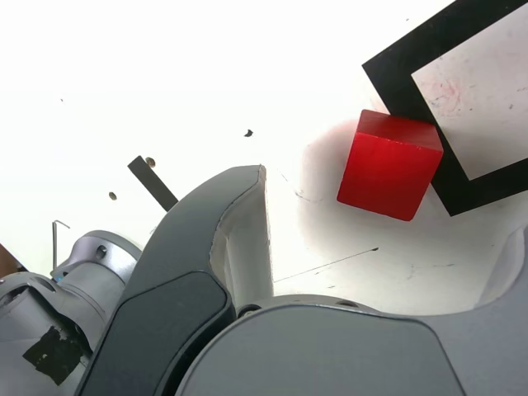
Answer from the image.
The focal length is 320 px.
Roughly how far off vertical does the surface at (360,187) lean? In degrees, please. 88
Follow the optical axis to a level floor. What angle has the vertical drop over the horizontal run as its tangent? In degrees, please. 55
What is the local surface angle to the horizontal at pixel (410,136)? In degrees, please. 90
